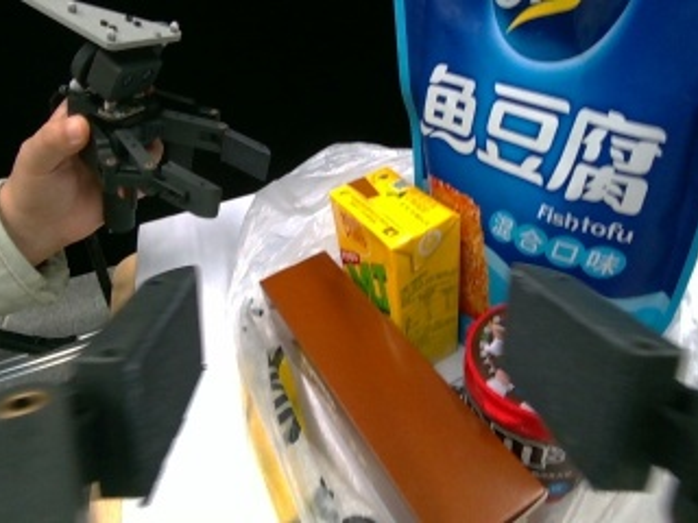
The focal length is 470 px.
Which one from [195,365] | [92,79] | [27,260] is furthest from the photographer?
[27,260]

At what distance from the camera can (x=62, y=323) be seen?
1.38 metres

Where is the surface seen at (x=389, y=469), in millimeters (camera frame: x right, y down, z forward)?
(16, 85, 194)

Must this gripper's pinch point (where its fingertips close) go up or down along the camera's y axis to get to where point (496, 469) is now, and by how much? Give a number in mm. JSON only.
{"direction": "down", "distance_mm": 73}

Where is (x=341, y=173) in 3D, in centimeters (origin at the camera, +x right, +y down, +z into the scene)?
(-0.6, -6.1, 33.0)

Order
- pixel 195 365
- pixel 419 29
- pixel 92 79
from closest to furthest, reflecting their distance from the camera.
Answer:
1. pixel 195 365
2. pixel 419 29
3. pixel 92 79

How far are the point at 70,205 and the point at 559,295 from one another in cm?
34.8

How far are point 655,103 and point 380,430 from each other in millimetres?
161

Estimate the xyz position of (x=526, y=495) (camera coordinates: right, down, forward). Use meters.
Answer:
(0.066, 0.088, 0.182)

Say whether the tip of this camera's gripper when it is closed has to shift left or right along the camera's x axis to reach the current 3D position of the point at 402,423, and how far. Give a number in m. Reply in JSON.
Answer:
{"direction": "right", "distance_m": 0.023}

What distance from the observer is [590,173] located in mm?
190

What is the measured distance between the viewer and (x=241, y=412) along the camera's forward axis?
11.32 inches

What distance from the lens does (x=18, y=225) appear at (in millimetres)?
328

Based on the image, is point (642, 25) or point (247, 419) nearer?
point (642, 25)

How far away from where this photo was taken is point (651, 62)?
0.17 meters

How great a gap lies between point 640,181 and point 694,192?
0.054ft

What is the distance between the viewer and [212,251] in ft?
1.36

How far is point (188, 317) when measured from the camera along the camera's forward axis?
84 mm

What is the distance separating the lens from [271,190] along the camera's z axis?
35.5 centimetres

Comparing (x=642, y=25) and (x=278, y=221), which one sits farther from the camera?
(x=278, y=221)

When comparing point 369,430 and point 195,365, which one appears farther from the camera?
point 369,430

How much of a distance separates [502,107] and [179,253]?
0.30m

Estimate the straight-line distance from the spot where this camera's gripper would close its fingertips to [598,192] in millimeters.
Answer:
129

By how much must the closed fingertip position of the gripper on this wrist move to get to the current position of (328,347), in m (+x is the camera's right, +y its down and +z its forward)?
(-0.011, 0.036, 0.134)

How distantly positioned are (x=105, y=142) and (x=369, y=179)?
0.564 feet

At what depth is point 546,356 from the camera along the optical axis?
93 millimetres

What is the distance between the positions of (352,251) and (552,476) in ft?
0.48
